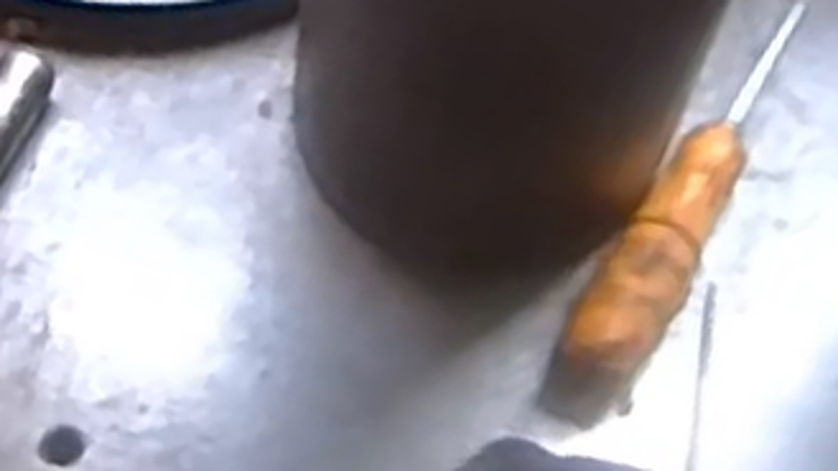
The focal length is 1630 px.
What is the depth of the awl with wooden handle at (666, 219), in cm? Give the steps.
Edges: (806, 2), (558, 419)
True size ≈ 16.7 cm
Size in the image = √((806 - 558)² + (419 - 2)²) = 485 px
Depth = focal length · true size / size in the image = 1630 · 16.7 / 485 = 56.1 cm
